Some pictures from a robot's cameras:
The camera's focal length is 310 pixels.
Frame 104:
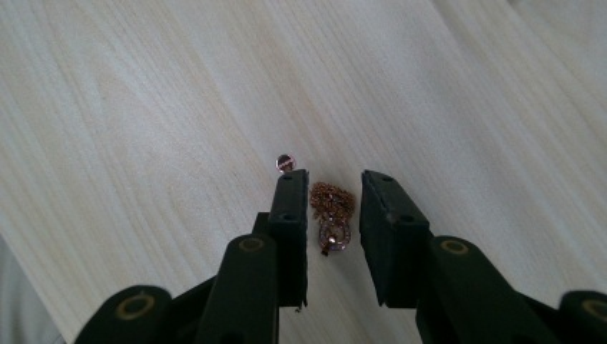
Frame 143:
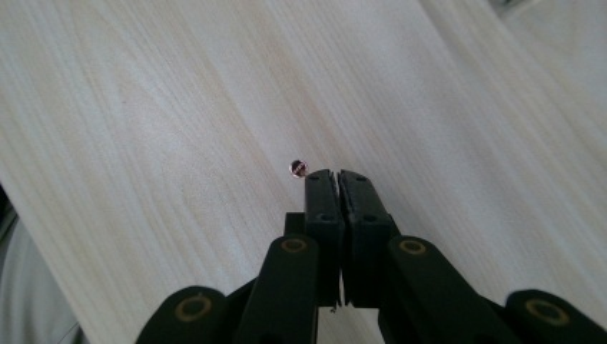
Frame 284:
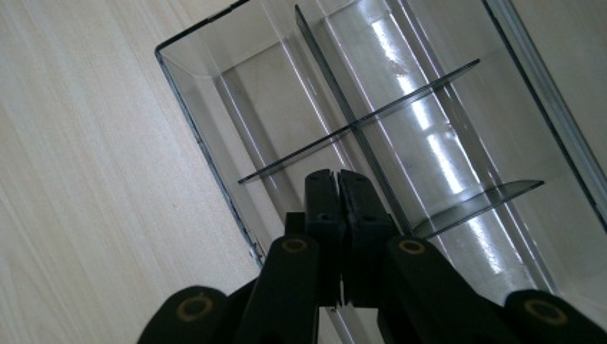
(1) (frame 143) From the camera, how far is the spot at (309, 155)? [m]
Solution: About 0.129 metres.
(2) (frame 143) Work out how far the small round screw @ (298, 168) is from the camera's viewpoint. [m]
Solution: About 0.129 metres.
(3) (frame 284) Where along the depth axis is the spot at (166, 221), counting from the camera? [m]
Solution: About 0.172 metres.
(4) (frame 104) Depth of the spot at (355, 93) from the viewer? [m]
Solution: About 0.119 metres.
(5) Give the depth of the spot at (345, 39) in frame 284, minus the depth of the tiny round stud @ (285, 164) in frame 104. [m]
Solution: 0.042 metres.
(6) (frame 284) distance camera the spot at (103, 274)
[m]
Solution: About 0.174 metres.
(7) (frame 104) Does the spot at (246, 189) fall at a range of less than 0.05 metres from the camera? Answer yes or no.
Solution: No.
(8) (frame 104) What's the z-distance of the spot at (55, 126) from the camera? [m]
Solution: About 0.123 metres.
